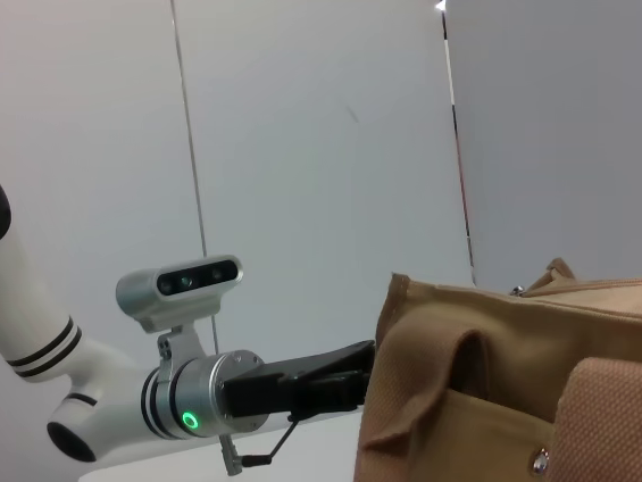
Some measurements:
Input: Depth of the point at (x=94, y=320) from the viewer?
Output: 88.0 centimetres
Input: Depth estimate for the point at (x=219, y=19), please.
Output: 94.0 centimetres
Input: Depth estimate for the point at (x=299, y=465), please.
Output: 83.6 centimetres
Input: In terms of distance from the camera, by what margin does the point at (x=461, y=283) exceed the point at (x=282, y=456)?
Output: 19.3 centimetres
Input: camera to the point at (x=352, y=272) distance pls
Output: 100.4 centimetres
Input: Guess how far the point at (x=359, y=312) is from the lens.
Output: 100.7 centimetres
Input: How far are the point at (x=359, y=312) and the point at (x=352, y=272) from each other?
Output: 6.0 centimetres
